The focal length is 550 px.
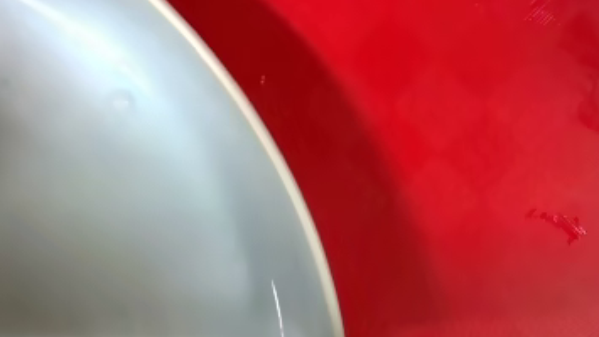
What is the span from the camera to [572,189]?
0.106 m

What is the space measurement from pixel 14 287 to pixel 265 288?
5.1 centimetres

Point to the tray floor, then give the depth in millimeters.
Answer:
(566, 139), 104 millimeters

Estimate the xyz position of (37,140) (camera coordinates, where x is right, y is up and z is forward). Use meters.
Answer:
(-0.049, 0.005, 0.106)

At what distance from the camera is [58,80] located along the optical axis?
0.103m

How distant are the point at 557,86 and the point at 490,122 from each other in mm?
15

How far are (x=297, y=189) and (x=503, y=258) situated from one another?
0.044 metres

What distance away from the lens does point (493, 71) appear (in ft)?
0.338

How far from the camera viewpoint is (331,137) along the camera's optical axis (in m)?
0.107

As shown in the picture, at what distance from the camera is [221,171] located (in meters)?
0.102

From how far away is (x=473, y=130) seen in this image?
0.344ft

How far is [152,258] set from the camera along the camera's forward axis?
0.108 metres

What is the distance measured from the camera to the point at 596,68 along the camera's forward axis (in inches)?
4.01

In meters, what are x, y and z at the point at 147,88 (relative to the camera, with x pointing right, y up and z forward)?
(-0.027, 0.014, 0.101)

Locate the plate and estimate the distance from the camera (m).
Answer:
[26, 223], 0.110 m

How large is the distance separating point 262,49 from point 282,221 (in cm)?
3.3
